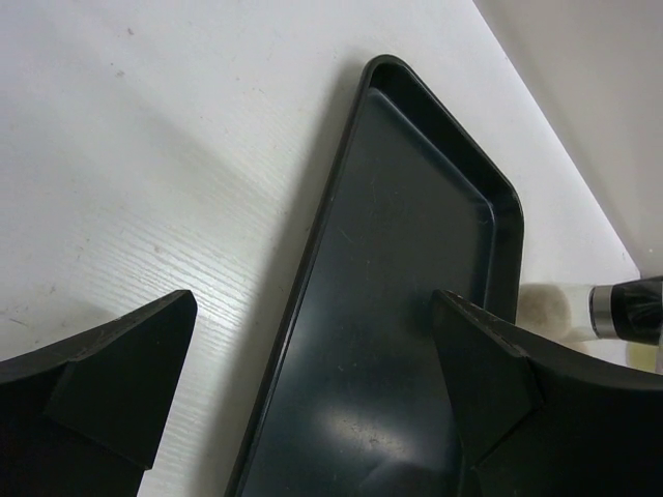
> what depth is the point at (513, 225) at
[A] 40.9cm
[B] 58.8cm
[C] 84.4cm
A
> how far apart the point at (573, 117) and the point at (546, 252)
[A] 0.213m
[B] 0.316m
A
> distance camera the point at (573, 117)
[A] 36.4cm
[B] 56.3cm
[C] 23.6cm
B
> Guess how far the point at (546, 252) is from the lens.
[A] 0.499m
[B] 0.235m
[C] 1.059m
A
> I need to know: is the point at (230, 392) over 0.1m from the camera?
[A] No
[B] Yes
B
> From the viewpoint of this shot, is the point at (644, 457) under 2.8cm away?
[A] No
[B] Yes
A
